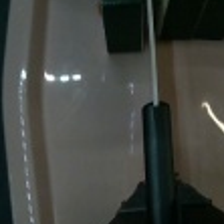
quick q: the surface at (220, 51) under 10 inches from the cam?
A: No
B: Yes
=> B
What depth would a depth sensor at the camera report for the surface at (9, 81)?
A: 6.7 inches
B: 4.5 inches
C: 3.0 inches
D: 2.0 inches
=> A
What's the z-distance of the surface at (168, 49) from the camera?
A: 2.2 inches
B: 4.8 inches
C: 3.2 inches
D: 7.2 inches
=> D
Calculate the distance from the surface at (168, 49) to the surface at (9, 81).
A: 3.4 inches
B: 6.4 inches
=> A
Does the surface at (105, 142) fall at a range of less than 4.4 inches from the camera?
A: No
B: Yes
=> A
